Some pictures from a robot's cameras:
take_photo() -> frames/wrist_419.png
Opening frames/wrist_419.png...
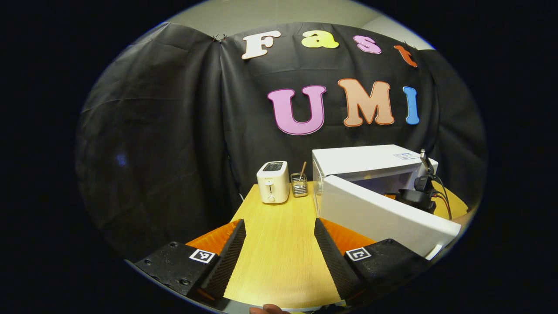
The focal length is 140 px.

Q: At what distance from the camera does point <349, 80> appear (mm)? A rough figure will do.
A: 564
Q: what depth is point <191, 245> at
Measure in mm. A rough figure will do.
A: 74
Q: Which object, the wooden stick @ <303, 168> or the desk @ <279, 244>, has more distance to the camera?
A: wooden stick
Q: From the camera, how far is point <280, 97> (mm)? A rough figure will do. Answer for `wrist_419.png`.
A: 670
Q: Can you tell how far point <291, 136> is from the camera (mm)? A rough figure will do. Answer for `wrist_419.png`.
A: 717
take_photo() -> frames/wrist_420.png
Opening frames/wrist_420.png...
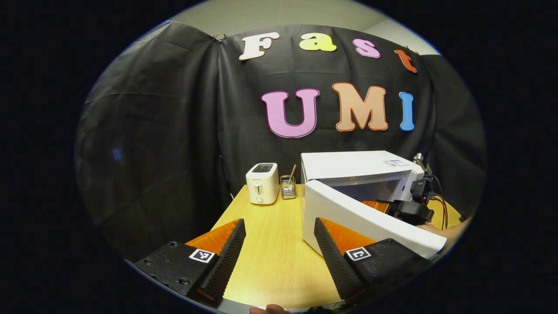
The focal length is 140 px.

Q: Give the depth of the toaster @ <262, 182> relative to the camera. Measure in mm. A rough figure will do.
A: 536
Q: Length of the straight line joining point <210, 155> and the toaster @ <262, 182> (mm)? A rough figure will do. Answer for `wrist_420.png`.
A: 385
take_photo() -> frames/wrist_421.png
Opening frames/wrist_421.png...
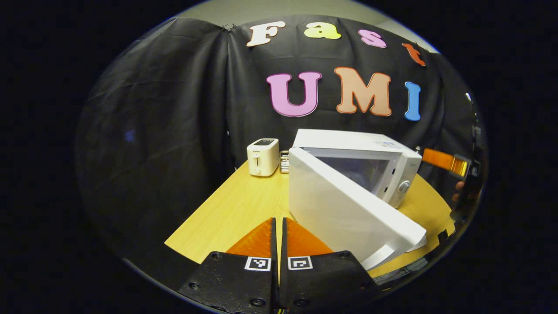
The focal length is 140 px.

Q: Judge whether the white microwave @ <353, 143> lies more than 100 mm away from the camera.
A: yep
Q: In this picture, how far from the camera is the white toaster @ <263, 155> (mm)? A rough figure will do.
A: 597
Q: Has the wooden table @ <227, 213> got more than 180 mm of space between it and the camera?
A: yep
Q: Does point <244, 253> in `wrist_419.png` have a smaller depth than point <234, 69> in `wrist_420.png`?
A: yep
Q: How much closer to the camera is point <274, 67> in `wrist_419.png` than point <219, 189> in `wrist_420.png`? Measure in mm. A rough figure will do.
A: 160
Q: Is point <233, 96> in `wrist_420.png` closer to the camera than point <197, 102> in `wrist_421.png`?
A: nope
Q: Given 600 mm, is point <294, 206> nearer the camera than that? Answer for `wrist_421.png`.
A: yep
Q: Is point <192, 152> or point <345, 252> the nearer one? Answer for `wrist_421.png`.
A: point <345, 252>
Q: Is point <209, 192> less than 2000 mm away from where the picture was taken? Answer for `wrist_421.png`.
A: yep
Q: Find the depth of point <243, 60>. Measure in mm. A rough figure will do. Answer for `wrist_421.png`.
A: 636
